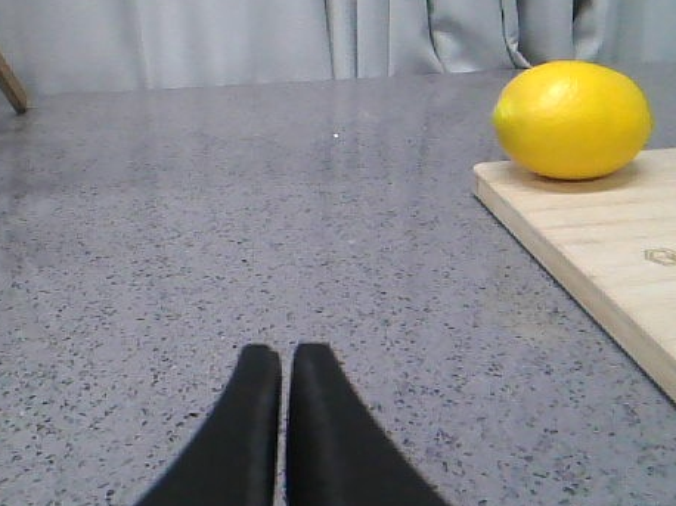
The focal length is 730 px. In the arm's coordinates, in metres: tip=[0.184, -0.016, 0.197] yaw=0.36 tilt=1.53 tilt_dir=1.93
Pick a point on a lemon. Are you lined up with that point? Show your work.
Lemon: at (570, 118)
Spot straight below the gripper: below the image
Error right in the image ≈ 0.146 m
Error up in the image ≈ 0.259 m
Image right, in the arm's axes = (cos(yaw), sin(yaw)) = (cos(0.36), sin(0.36)) = (0.936, 0.352)
Image up, in the arm's axes = (-sin(yaw), cos(yaw)) = (-0.352, 0.936)
Move = error right * image right + error up * image up = 0.146 * (0.936, 0.352) + 0.259 * (-0.352, 0.936) = (0.045, 0.294) m
Goal = tip + move = (0.184, -0.016) + (0.045, 0.294) = (0.229, 0.278) m
Length of the move = sqrt(0.045^2 + 0.294^2) = 0.297 m
Lined up (within 0.02 m)? 0.297 >= 0.02, so no
